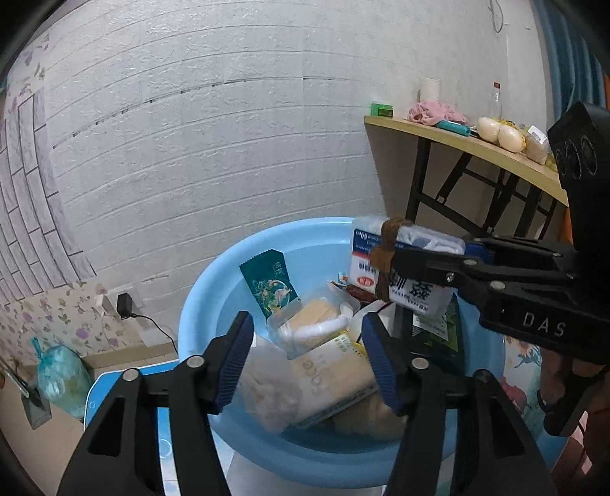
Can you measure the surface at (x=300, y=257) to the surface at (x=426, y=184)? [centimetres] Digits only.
62.1

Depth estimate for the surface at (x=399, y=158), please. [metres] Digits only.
0.732

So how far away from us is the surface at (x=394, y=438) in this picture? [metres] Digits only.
0.109

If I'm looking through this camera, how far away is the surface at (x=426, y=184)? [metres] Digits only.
0.677

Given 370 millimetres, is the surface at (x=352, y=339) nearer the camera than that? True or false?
True

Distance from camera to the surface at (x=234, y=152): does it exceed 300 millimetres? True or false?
True

